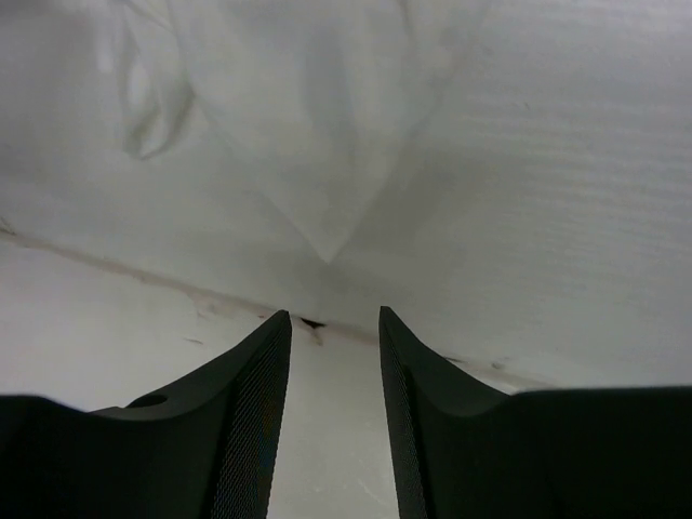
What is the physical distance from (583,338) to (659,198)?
0.182ft

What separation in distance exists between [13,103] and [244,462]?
8.81 inches

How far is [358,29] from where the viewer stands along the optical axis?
14.5 cm

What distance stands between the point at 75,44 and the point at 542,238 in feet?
0.688

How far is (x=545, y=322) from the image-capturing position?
0.523 feet

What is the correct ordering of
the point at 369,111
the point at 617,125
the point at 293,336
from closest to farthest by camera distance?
the point at 617,125, the point at 369,111, the point at 293,336

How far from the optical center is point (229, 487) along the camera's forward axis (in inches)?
2.93

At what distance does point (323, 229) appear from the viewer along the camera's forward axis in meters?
0.176

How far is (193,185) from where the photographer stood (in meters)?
0.190

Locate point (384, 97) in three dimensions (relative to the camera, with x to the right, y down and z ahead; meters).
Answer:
(0.013, -0.058, 0.150)

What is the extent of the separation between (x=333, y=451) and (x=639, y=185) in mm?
172

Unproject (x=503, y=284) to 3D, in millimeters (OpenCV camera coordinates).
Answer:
(59, 8, 160)

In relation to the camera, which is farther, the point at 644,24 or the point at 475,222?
the point at 475,222

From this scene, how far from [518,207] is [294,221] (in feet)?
0.288

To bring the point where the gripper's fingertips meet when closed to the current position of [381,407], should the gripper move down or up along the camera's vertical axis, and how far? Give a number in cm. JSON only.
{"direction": "down", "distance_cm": 4.6}

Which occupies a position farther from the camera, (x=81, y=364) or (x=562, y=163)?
(x=81, y=364)

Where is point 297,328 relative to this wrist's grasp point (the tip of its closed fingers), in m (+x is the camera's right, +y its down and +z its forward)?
(-0.018, 0.011, 0.048)

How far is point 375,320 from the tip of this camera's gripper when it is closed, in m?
0.038

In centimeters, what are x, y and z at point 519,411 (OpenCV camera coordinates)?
(1.4, 1.2, 3.4)

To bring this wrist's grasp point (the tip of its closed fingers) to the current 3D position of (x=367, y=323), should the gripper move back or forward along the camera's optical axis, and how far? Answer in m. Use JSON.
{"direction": "forward", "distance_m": 0.036}

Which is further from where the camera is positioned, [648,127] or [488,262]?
[488,262]

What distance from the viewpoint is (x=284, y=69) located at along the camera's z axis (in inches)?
6.22

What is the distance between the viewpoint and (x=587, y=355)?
15.9 centimetres

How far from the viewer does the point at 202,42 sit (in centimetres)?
16.4

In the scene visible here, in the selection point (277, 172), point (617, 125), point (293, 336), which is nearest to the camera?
point (617, 125)

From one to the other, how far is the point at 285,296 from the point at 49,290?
152mm

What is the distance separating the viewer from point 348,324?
0.189m
